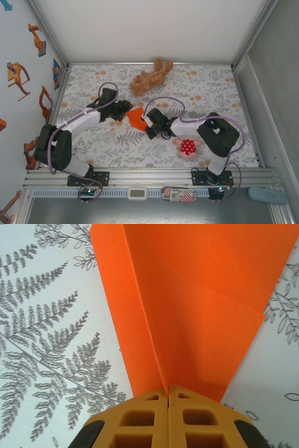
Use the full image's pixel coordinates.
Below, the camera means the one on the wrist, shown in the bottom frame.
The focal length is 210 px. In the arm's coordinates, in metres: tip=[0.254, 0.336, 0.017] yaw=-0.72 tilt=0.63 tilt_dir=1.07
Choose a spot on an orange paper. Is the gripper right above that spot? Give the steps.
Orange paper: pixel (198, 273)
Spot straight below the gripper: (169, 395)
Gap right in the picture: about 0.015 m
Gap up in the picture: about 0.057 m
Picture right, in the arm's axes = (cos(yaw), sin(yaw)) = (cos(-0.72), sin(-0.72)) = (0.752, -0.659)
Picture up, in the arm's axes = (-sin(yaw), cos(yaw)) = (0.659, 0.752)
Move = gap right * picture right + gap up * picture up = 0.015 * (0.752, -0.659) + 0.057 * (0.659, 0.752) = (0.049, 0.033) m
New position = tip + move = (0.254, 0.336) + (0.049, 0.033) = (0.303, 0.369) m
Distance to move = sqrt(0.049^2 + 0.033^2) = 0.059 m
Lined up (within 0.02 m)? 0.059 >= 0.02, so no
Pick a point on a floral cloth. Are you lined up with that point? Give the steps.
Floral cloth: pixel (45, 326)
Spot straight below the gripper: (169, 395)
Gap right in the picture: about -0.067 m
Gap up in the picture: about 0.033 m
Picture right, in the arm's axes = (cos(yaw), sin(yaw)) = (cos(-0.72), sin(-0.72)) = (0.752, -0.659)
Picture up, in the arm's axes = (-sin(yaw), cos(yaw)) = (0.659, 0.752)
Move = gap right * picture right + gap up * picture up = -0.067 * (0.752, -0.659) + 0.033 * (0.659, 0.752) = (-0.029, 0.069) m
New position = tip + move = (0.254, 0.336) + (-0.029, 0.069) = (0.225, 0.405) m
Distance to move = sqrt((-0.029)^2 + 0.069^2) = 0.075 m
Lined up (within 0.02 m)? 0.075 >= 0.02, so no
